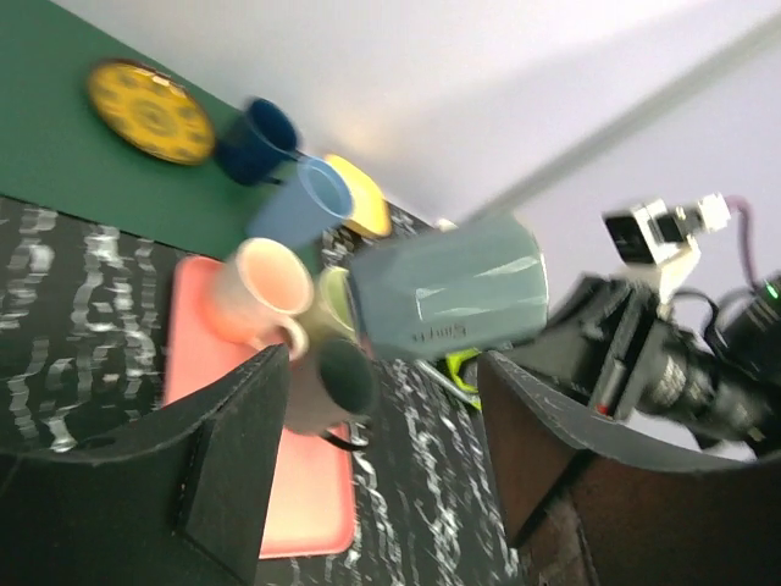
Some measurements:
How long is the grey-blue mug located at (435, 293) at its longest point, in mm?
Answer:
112 millimetres
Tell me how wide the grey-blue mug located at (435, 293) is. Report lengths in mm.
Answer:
71 millimetres
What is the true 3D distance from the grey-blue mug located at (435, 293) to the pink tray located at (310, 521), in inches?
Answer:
13.4 inches
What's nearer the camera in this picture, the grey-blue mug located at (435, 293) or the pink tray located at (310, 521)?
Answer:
The grey-blue mug
